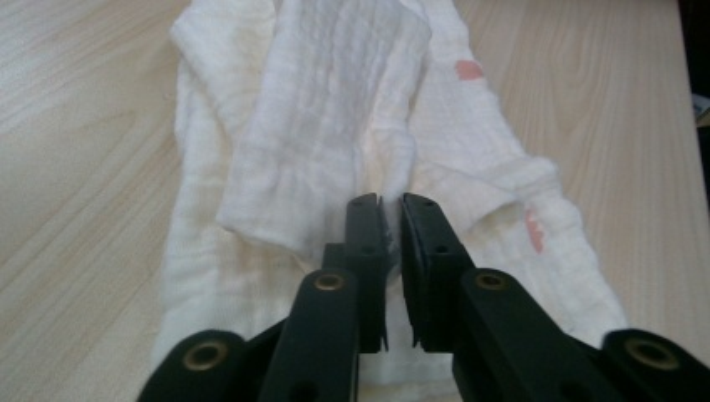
true distance the bunched cloth at <335, 151> to the pale wood-grain tabletop at <74, 168> - 9 cm.
measured depth of the pale wood-grain tabletop at <74, 168> - 12 cm.
distance camera to the bunched cloth at <335, 151> - 12 cm.
the surface at <267, 359> distance from viewpoint - 6 cm.
straight-line distance the surface at <72, 121> to the surface at <267, 359> - 13 cm.
the surface at <682, 285> / the surface at <200, 206> distance - 18 cm.
